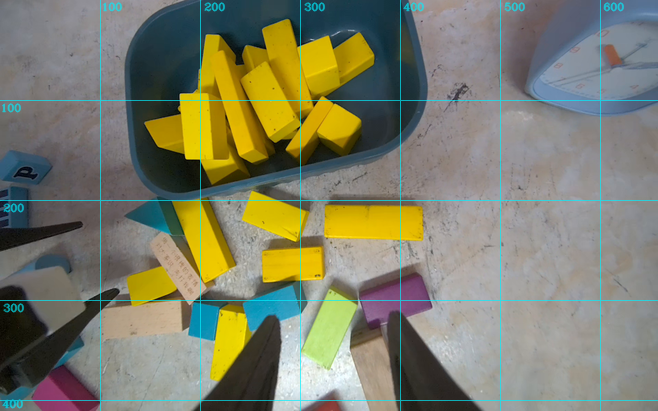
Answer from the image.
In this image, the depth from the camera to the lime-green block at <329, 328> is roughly 21 cm.
